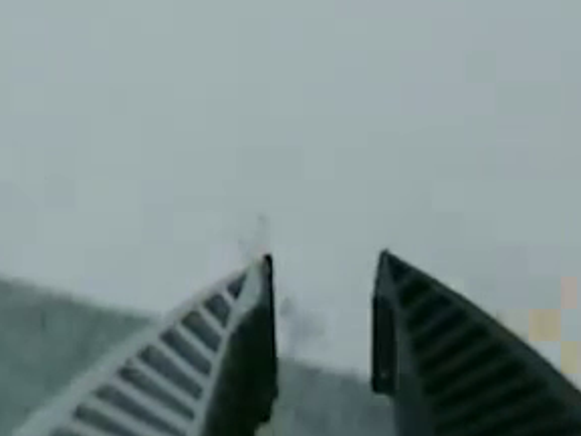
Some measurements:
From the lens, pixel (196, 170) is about 0.46 meters away.
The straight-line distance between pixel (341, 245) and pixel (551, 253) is 0.11 meters.
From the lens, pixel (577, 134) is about 0.42 meters away.
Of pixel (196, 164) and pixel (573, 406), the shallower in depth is pixel (573, 406).
